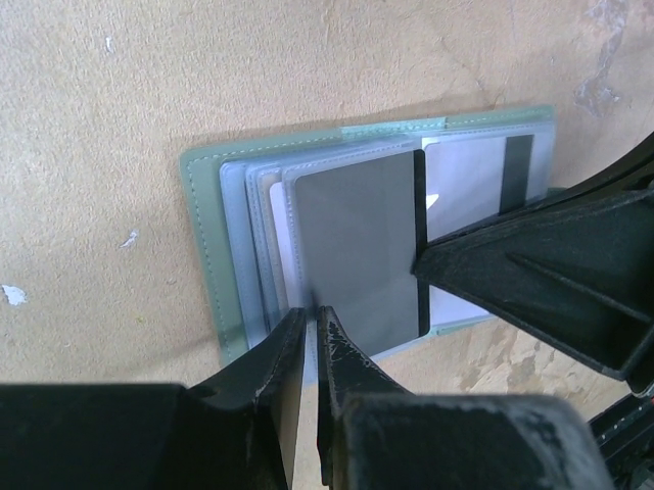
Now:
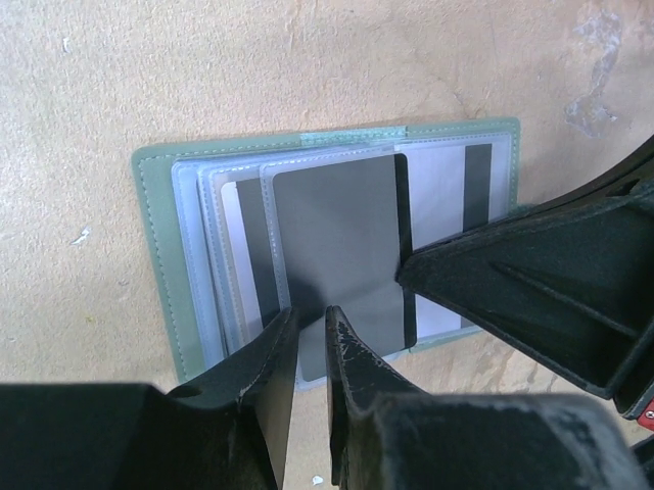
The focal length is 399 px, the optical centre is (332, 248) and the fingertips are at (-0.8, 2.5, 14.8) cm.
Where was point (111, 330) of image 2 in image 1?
[161, 328]
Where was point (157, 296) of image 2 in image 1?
[205, 293]
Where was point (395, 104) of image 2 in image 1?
[423, 93]
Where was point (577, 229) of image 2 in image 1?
[594, 221]
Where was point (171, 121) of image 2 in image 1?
[213, 119]
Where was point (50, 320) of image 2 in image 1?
[102, 322]
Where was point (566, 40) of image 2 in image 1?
[578, 23]
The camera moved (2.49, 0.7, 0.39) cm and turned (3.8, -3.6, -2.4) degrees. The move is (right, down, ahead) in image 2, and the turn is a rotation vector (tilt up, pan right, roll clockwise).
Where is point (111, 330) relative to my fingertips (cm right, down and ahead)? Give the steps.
Same point in image 1: (161, 328)
Lens distortion: small
With the camera's turn undone = (161, 328) rotated by (-3.8, 3.6, 2.4) degrees = (184, 347)
Disparity in x = 184 - 111 = 73 px
Pixels from centre = 184 - 332 = -148 px
Depth = (focal length * move right - pixels from centre * move ahead) / disparity = (399 * 2.49 - (-148) * 0.39) / 73 = (993.51 - (-57.72)) / 73 = 1051.23 / 73 = 14.4 cm
Right of the camera = (x - centre x) * depth / focal length = (111 - 332) * 14.4 / 399 = -8.0 cm
Down from the camera = (y - centre y) * depth / focal length = (330 - 248) * 14.4 / 399 = 3.0 cm
From the fingertips = (right, down, depth) - fingertips = (-8.0, 3.0, 14.4) - (-0.8, 2.5, 14.8) = (-7.2, 0.5, -0.4) cm
Between the fingers? no
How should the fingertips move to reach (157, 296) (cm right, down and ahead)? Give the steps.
Same point in image 1: (205, 293)
Lens distortion: small
With the camera's turn undone = (205, 293) rotated by (-3.8, 3.6, 2.4) degrees = (229, 314)
Disparity in x = 229 - 157 = 72 px
Pixels from centre = 229 - 332 = -103 px
Depth = (focal length * move right - pixels from centre * move ahead) / disparity = (399 * 2.49 - (-103) * 0.39) / 72 = (993.51 - (-40.17)) / 72 = 1033.68 / 72 = 14.4 cm
Right of the camera = (x - centre x) * depth / focal length = (157 - 332) * 14.4 / 399 = -6.3 cm
Down from the camera = (y - centre y) * depth / focal length = (296 - 248) * 14.4 / 399 = 1.7 cm
From the fingertips = (right, down, depth) - fingertips = (-6.3, 1.7, 14.4) - (-0.8, 2.5, 14.8) = (-5.5, -0.8, -0.4) cm
Between the fingers? no
